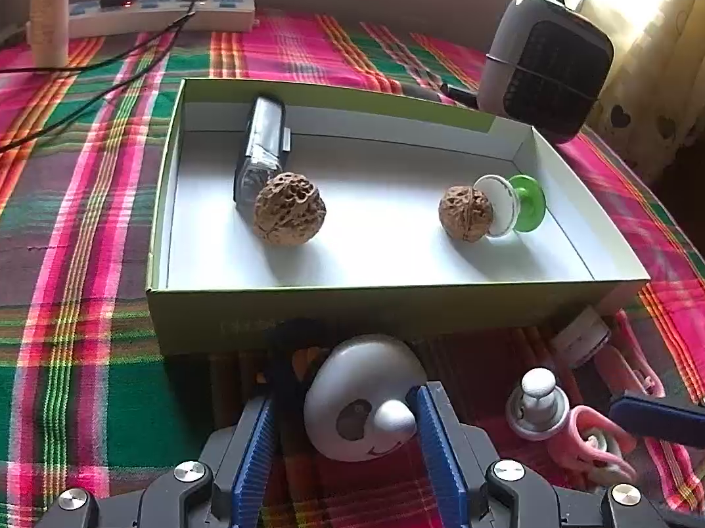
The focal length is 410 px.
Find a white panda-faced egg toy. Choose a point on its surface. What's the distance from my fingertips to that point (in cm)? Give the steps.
Where the fingertips would meet: at (346, 396), depth ≈ 13.1 cm
White panda-faced egg toy: at (356, 414), depth ≈ 11.4 cm
Forward = object depth - fingertip depth = 11.4 - 13.1 = -1.7 cm
Right of the fingertips ≈ 0.3 cm
Down from the fingertips ≈ 0.1 cm
Straight-line distance = √(forward² + right² + down²) = √((-1.7)² + 0.3² + 0.1²) = 1.7 cm
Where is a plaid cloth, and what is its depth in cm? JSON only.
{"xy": [57, 405], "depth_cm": 10.6}
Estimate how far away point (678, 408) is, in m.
0.118
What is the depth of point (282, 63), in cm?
29.9
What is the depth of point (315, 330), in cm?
13.0
